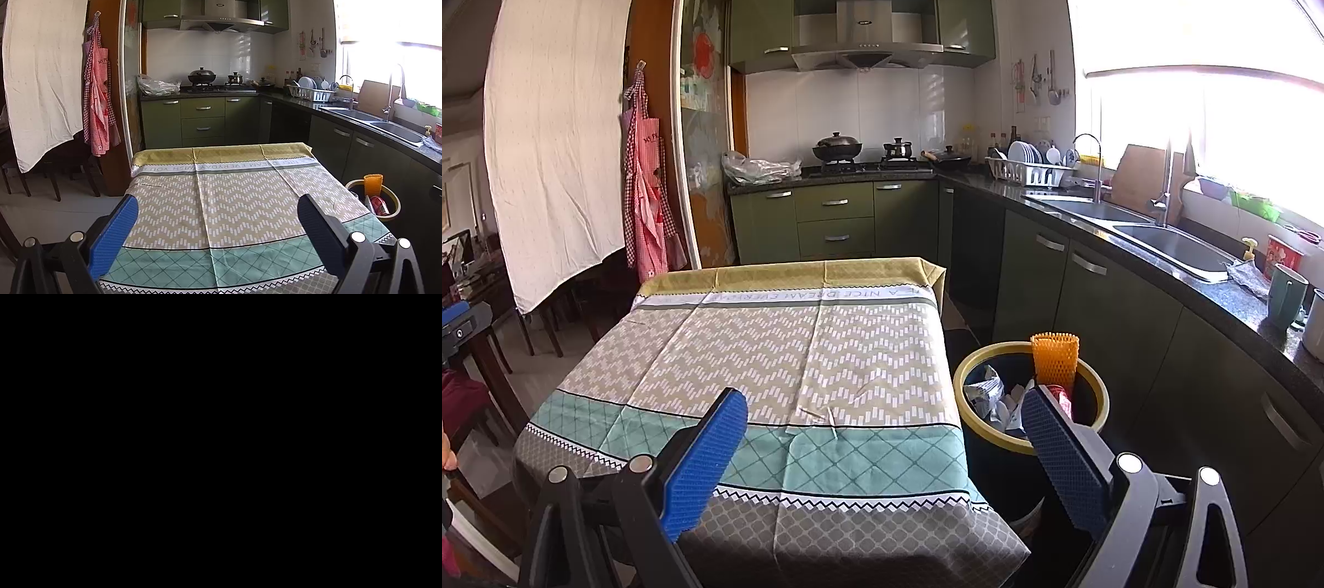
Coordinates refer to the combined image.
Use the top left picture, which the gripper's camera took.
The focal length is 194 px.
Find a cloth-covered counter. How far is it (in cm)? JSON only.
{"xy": [219, 204], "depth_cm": 43.6}
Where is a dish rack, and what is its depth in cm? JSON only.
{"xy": [312, 91], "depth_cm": 153.5}
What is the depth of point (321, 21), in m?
1.532
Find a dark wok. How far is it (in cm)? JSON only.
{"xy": [202, 78], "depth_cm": 204.8}
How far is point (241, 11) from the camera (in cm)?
215.6
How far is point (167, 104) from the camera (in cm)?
189.5
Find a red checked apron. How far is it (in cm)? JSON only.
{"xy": [98, 94], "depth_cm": 115.3}
